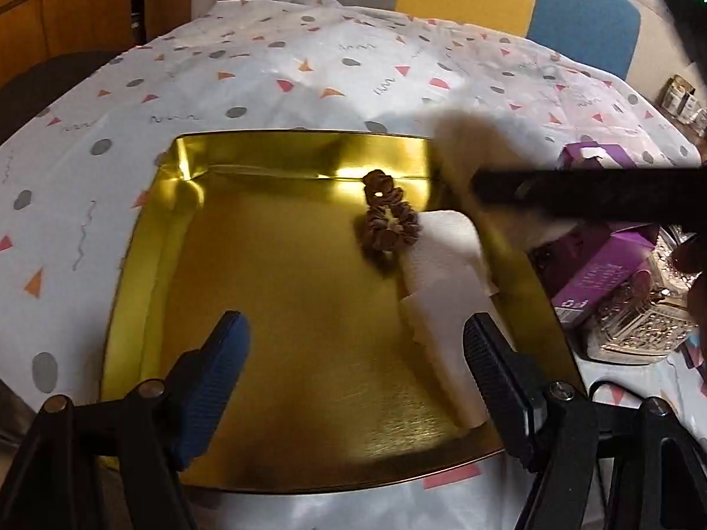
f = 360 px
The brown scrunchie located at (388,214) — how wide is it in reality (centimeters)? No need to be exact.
4cm

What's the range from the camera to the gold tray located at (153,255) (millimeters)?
243mm

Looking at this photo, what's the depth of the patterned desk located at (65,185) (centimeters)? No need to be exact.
30cm

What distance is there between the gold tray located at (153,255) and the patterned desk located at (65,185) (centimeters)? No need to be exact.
18cm

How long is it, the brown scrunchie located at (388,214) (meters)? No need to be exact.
0.06m

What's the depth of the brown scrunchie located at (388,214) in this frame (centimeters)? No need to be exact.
29cm

